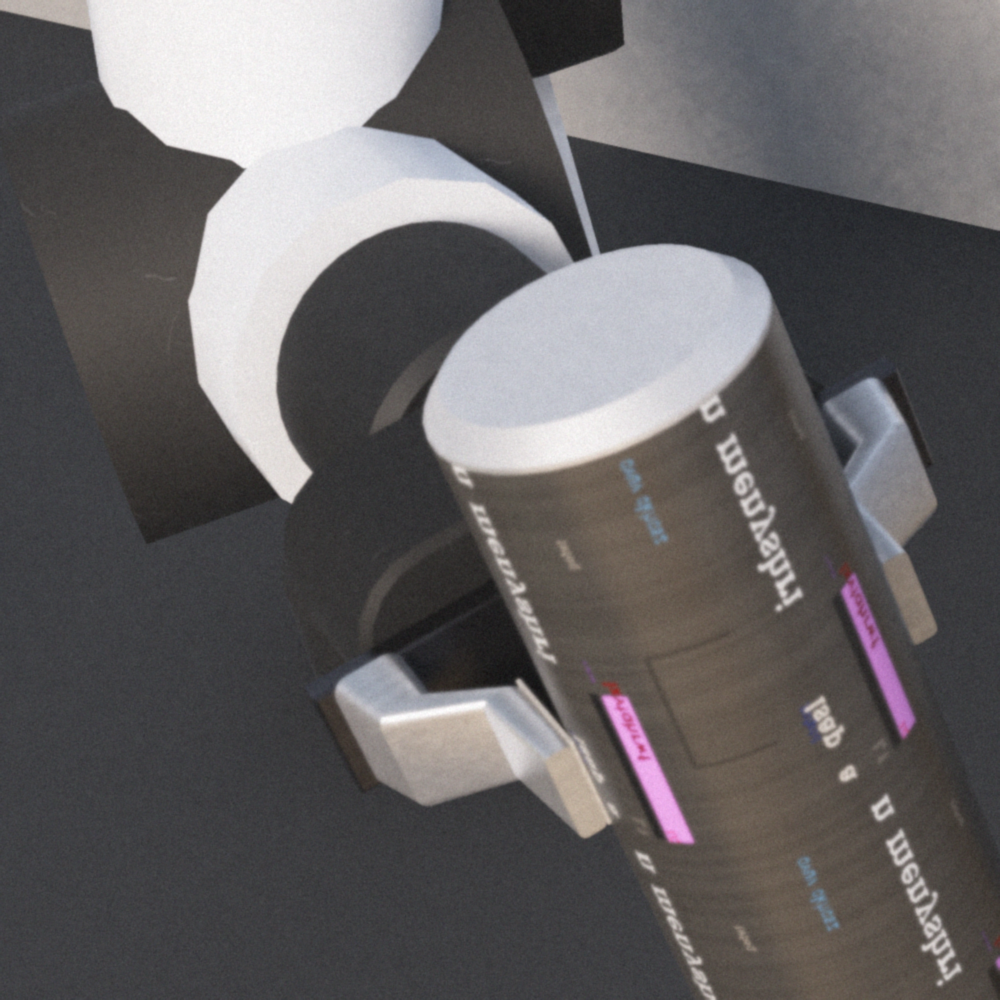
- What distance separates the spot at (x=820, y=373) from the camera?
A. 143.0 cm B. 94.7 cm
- B
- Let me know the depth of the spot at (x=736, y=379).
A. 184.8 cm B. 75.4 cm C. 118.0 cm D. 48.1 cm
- D
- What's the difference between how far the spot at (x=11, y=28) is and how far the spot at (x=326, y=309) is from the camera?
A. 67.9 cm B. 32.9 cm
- A
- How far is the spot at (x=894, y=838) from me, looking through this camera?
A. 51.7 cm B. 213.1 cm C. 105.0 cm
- A
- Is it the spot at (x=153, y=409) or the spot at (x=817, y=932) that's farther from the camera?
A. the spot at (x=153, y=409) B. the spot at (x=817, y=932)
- A
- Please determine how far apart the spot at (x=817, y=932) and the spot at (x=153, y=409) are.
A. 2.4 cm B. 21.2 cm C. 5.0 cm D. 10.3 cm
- B
